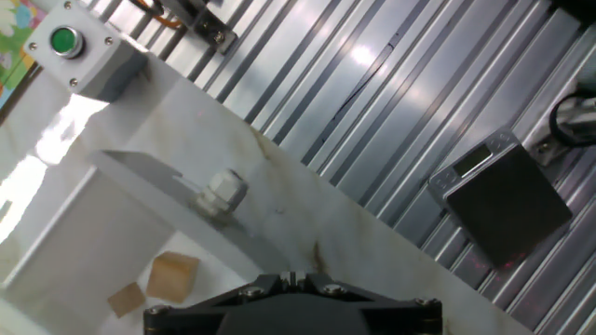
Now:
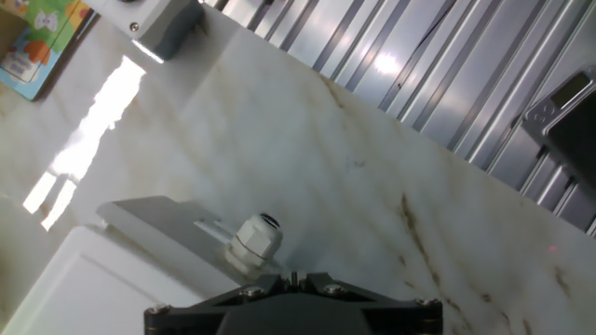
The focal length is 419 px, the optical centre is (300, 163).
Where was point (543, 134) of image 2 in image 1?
[443, 199]
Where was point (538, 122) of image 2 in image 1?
[440, 188]
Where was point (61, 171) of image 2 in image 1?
[6, 199]
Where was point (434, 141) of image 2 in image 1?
[347, 197]
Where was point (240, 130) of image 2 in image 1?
hidden
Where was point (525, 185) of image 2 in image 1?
[425, 243]
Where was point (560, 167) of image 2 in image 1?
[458, 229]
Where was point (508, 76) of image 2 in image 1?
[419, 143]
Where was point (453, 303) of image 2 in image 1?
out of view
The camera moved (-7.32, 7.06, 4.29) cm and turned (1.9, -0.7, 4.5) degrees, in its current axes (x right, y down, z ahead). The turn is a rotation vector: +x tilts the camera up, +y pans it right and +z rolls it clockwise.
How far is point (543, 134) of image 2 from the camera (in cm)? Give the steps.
Match in image 1: (443, 199)
Lens distortion: small
With the camera's turn undone = (443, 199) rotated by (-1.9, 0.7, -4.5) degrees = (452, 202)
Disparity in x = 452 - 543 = -91 px
Pixels from centre = 452 - 300 = 152 px
Depth = (focal length × move right - pixels from centre × move ahead) / disparity = (419 × (-7.32) - 152 × 4.29) / (-91) = (-3067.08 - 652.08) / (-91) = -3719.16 / (-91) = 40.9 cm
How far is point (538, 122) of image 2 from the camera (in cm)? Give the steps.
Match in image 1: (440, 188)
Lens distortion: small
With the camera's turn undone = (440, 188) rotated by (-1.9, 0.7, -4.5) degrees = (448, 191)
Disparity in x = 448 - 538 = -90 px
Pixels from centre = 448 - 300 = 148 px
Depth = (focal length × move right - pixels from centre × move ahead) / disparity = (419 × (-7.32) - 148 × 4.29) / (-90) = (-3067.08 - 634.92) / (-90) = -3702 / (-90) = 41.1 cm
